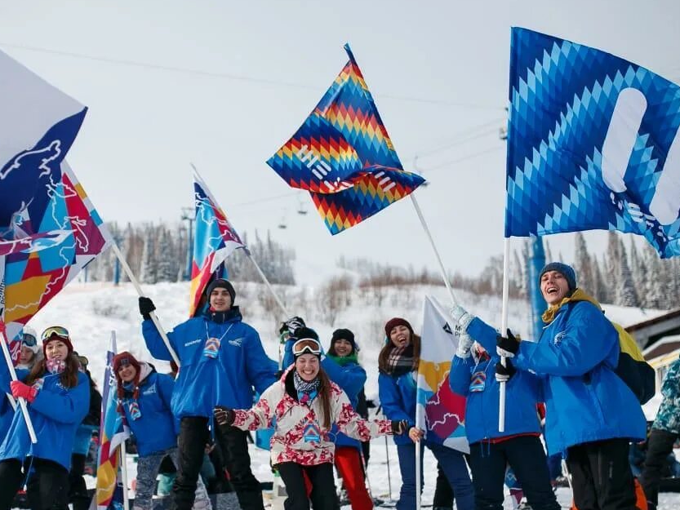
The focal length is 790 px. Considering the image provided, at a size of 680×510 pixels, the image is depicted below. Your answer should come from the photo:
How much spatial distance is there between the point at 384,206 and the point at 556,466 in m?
7.69

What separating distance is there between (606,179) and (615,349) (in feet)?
4.84

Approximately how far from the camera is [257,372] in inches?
268

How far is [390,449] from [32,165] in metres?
22.8

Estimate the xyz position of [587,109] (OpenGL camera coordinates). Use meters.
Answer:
(1.78, 1.05, -5.94)

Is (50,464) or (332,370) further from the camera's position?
(332,370)

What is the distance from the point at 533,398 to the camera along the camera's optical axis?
250 inches

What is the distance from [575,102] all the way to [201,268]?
4.25 metres

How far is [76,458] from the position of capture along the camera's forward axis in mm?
8665

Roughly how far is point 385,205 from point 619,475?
3.42 meters

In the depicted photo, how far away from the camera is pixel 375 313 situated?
67524 millimetres

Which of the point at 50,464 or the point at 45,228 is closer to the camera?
the point at 50,464

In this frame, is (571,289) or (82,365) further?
(82,365)

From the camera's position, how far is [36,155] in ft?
17.2

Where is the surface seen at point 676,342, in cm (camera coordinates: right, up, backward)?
(1317, -346, -3228)

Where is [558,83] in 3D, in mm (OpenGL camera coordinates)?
(1593, 1252, -6010)

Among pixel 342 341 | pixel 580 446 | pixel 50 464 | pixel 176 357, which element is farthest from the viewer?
pixel 342 341

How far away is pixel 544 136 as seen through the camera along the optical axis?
5961 millimetres

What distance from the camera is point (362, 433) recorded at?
20.8ft

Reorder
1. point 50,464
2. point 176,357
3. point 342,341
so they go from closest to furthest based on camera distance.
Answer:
point 50,464, point 176,357, point 342,341

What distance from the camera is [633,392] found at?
16.5ft

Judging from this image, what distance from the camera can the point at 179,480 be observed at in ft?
20.8

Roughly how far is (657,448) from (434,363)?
8.62 ft
